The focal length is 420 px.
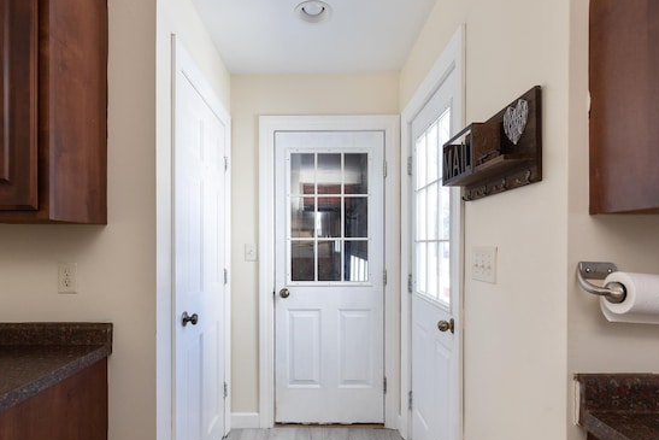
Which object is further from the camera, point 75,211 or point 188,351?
point 188,351

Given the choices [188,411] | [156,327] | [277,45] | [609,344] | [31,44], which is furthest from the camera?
[277,45]

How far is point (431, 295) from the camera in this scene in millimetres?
2143

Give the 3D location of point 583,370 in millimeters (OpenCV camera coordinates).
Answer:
(591, 352, 994)

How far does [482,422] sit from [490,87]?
1.14 meters

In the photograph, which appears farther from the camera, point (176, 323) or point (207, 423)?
point (207, 423)

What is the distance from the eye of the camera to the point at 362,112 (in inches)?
111

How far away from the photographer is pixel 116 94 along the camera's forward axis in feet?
4.98

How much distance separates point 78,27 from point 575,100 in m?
1.49

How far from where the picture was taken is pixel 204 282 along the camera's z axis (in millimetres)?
2152

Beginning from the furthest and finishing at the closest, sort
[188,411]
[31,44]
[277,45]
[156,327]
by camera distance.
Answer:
[277,45] > [188,411] > [156,327] > [31,44]

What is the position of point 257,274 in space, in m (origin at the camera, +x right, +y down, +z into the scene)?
(-0.49, 0.36, 2.75)

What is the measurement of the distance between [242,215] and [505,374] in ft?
6.30

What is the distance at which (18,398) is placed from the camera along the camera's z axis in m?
1.00

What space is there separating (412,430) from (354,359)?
0.54 metres

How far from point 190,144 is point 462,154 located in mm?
1214

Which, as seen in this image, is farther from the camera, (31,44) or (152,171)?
(152,171)

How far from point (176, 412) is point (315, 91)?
2.09 m

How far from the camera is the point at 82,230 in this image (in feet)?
4.89

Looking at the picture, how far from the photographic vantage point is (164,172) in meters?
1.60

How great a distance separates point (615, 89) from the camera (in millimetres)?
939

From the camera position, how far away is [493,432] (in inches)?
53.5

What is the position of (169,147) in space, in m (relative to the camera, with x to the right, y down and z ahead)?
(-0.65, -0.29, 1.66)
